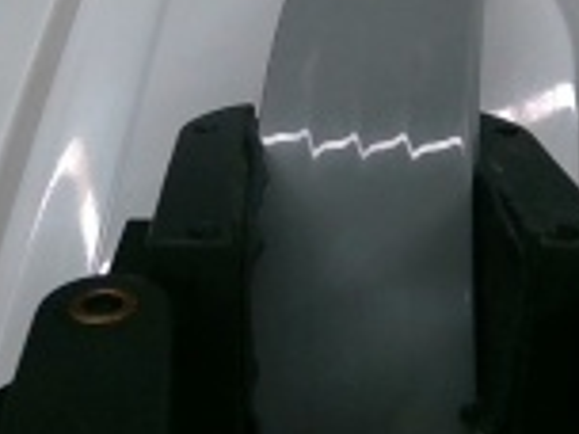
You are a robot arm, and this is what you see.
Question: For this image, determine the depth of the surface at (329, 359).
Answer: 88 millimetres

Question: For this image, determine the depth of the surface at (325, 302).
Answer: 89 millimetres

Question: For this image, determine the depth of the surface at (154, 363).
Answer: 65 millimetres

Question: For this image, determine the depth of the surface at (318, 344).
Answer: 88 millimetres

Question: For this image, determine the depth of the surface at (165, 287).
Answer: 77 millimetres

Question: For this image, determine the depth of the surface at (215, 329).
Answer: 79 millimetres

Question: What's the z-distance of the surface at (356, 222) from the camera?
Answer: 90 millimetres

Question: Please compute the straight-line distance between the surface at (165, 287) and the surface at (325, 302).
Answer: 19 millimetres

